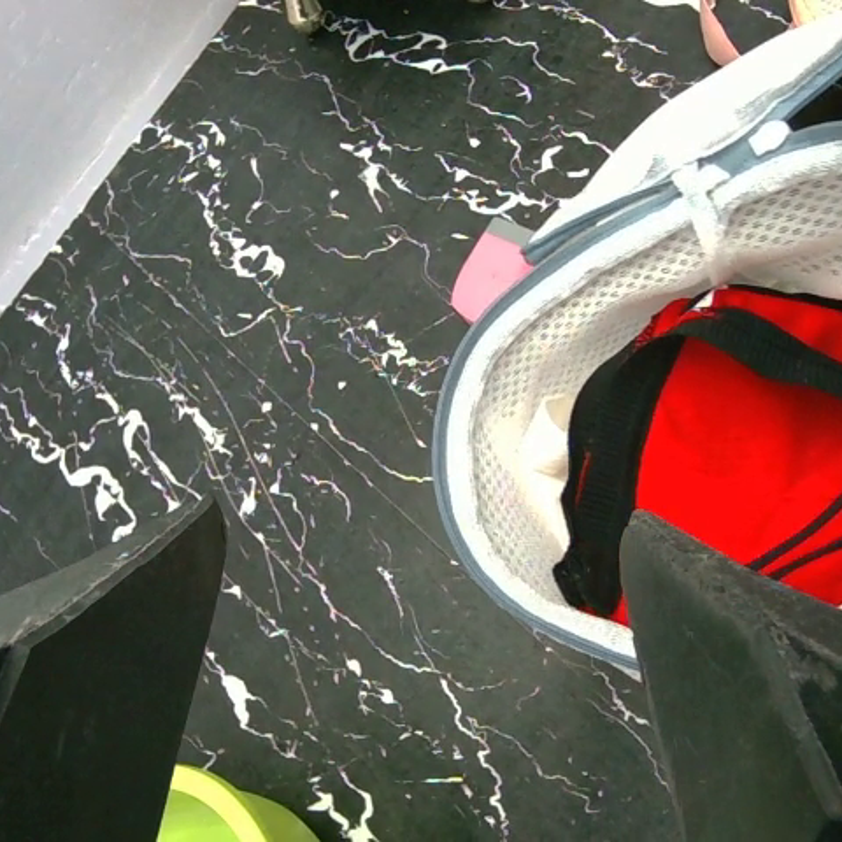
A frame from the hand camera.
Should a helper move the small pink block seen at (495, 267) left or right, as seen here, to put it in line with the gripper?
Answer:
Left
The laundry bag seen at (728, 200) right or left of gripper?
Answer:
Right
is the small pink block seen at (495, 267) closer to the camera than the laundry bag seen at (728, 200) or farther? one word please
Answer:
Farther
